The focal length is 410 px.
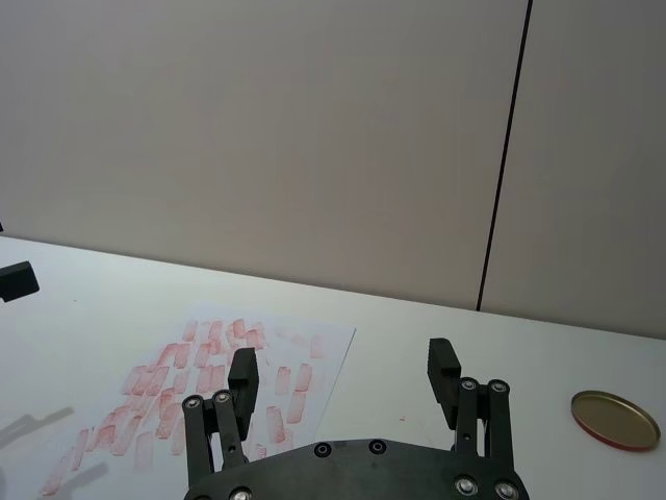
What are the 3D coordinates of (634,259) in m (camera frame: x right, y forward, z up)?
(0.334, 0.449, -0.011)

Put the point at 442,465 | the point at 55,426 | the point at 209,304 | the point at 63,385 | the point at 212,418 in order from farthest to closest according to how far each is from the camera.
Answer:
the point at 209,304 → the point at 63,385 → the point at 55,426 → the point at 212,418 → the point at 442,465

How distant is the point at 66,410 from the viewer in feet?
1.20

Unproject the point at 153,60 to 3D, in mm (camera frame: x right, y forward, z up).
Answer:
(-227, 518, 242)

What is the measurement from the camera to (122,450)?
1.083 feet

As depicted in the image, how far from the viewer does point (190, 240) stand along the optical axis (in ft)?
2.01

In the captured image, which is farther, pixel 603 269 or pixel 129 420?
pixel 603 269

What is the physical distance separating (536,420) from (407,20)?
1.343 feet

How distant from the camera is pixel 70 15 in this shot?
1.696 ft

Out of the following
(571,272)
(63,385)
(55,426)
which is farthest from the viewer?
(571,272)

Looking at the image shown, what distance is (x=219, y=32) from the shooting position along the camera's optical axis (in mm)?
482

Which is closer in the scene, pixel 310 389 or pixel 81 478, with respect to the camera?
pixel 81 478

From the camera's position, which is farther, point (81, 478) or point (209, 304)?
point (209, 304)

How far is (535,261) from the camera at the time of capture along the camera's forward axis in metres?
0.48

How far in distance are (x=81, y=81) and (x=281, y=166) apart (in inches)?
11.95

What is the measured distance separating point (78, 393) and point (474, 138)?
478 mm

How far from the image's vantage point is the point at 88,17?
1.681 feet

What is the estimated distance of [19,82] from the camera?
0.58 m

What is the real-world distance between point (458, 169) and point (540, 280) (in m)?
0.17

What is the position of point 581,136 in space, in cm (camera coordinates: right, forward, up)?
(25.6, 41.8, 11.7)

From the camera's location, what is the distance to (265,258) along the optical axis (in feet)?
1.94

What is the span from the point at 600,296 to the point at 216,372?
442 millimetres

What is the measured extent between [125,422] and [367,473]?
1.111 ft
